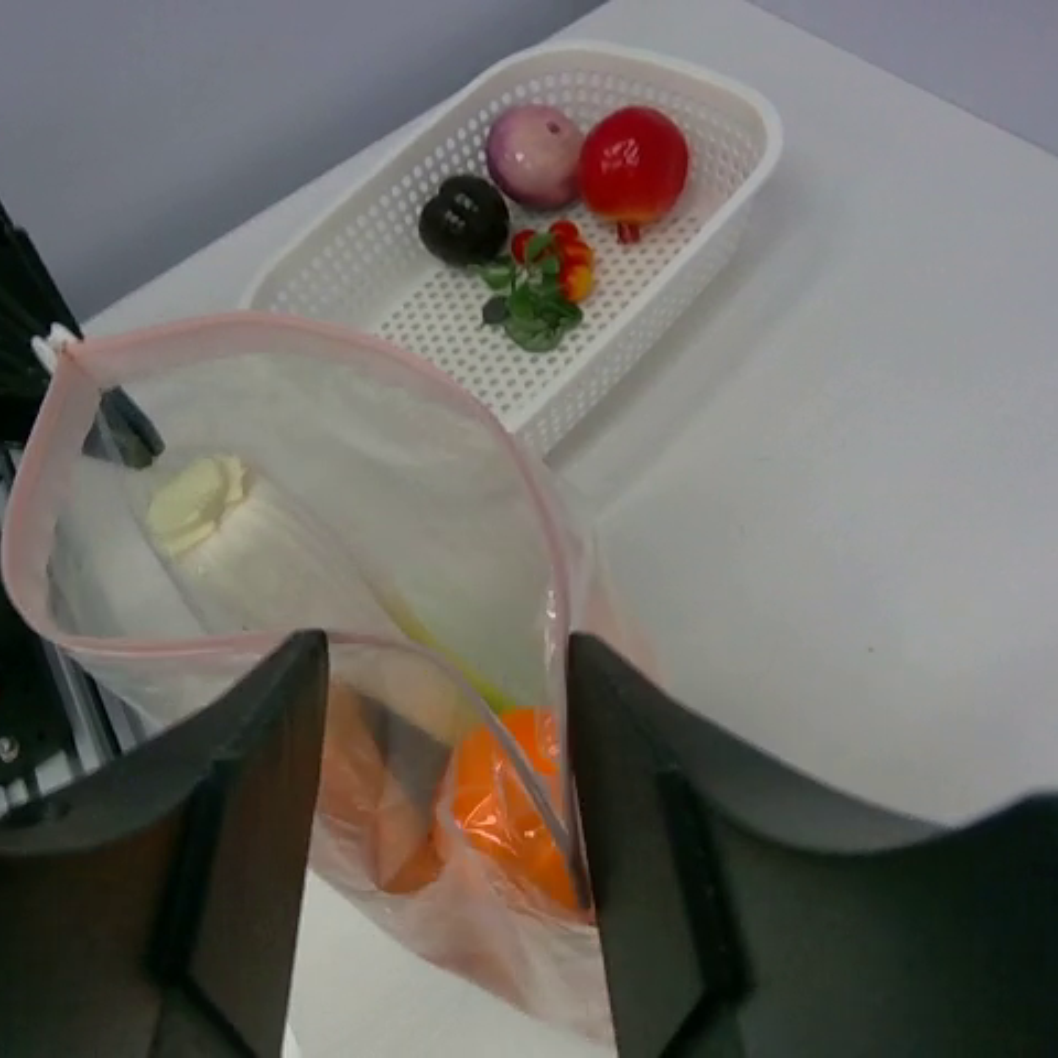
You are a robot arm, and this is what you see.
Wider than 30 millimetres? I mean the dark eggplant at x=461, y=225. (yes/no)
yes
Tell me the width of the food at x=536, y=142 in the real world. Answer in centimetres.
6.7 centimetres
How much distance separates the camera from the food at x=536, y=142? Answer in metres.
0.614 metres
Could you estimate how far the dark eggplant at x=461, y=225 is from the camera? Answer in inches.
24.1 inches
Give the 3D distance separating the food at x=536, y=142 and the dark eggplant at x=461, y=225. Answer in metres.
0.081 metres
